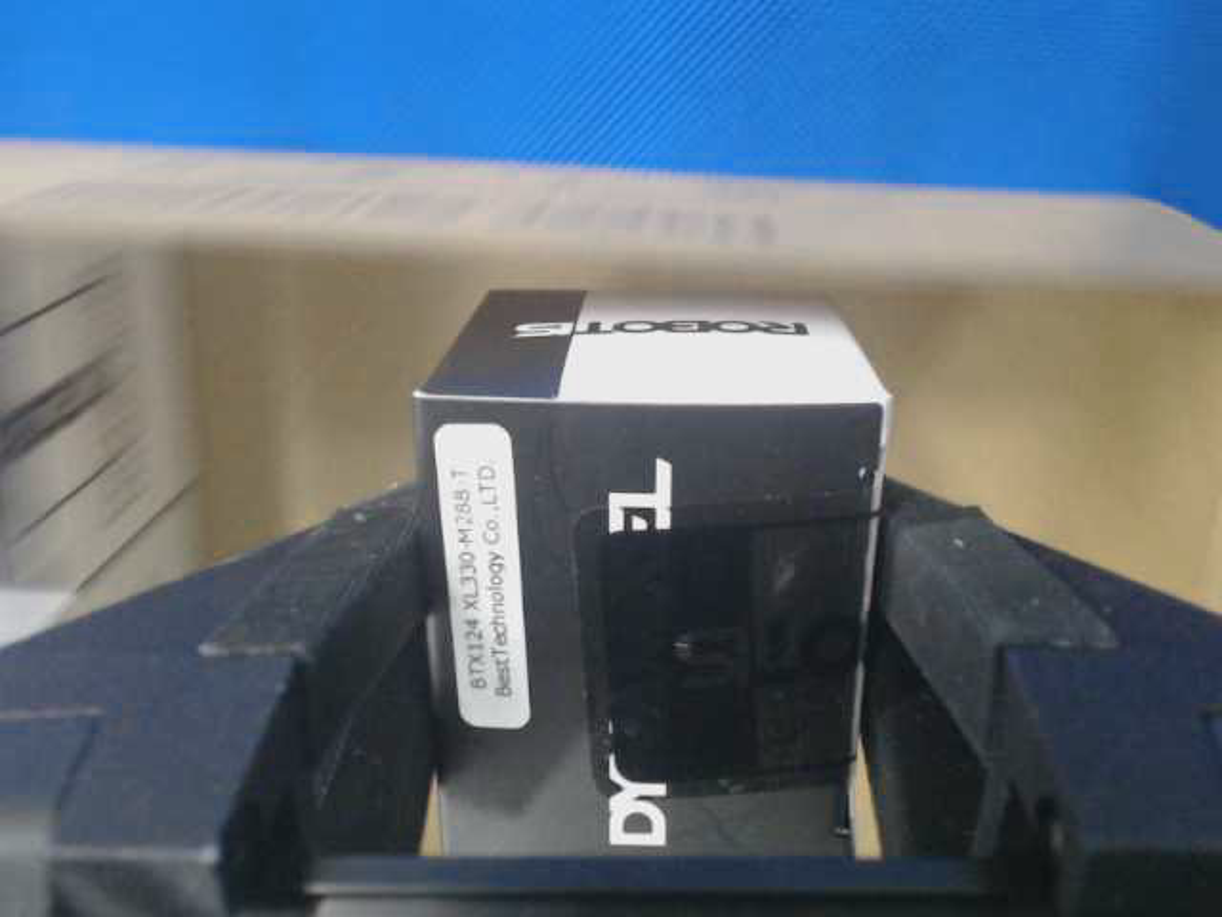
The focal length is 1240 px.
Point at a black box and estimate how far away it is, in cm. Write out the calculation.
Location: (652, 472)
Edge pixels: (434, 572), (869, 572)
Span in pixels = 869 - 434 = 435 px
Physical span ≈ 4.4 cm
Distance = focal length · physical span / span in pixels = 1240 · 4.4 / 435 = 12.5 cm
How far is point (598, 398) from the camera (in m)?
0.117
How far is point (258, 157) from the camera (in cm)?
20.0
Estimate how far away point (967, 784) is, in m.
0.118
